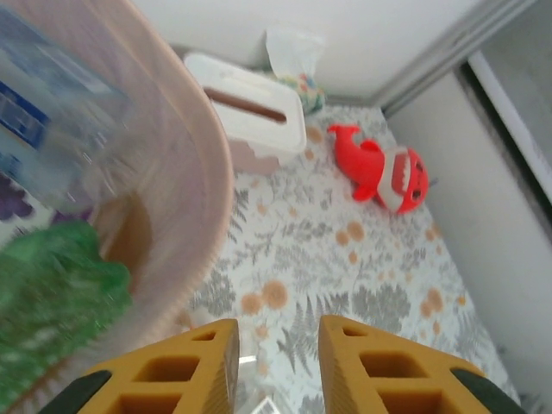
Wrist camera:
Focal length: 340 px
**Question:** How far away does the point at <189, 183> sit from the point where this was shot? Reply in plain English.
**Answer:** Roughly 15.8 cm from the viewpoint.

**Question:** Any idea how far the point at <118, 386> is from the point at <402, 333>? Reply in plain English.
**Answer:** Around 60.7 cm, point to point.

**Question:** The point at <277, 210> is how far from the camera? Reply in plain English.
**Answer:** I'd estimate 54.2 cm.

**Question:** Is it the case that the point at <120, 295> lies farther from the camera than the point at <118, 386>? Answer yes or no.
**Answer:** Yes.

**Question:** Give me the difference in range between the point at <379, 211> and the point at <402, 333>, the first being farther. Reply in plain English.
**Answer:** It's 9.6 cm farther away.

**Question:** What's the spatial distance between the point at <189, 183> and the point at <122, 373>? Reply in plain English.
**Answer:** About 10.4 cm.

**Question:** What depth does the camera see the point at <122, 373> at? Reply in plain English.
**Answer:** 6.3 cm or so.

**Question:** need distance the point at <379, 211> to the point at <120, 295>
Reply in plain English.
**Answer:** It comes to 59.6 cm.

